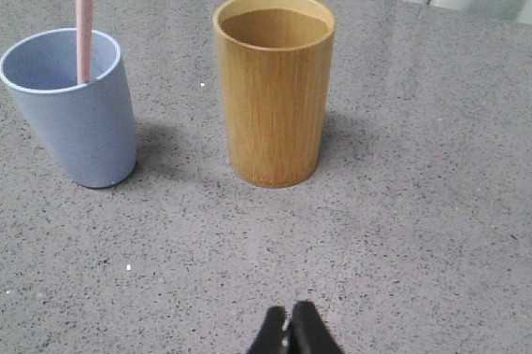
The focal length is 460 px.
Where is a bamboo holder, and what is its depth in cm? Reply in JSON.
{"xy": [294, 69], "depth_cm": 29.6}
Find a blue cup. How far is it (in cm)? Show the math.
Pixel: (83, 123)
Edge pixels: (35, 132), (125, 77)
Apparent size = √((125 − 35)² + (132 − 77)²) = 105 px
True size ≈ 7.3 cm
Depth = focal length × true size / apparent size = 460 × 7.3 / 105 = 32.0 cm
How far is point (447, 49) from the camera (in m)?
0.54
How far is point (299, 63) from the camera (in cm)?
29.4
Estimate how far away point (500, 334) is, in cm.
31.4
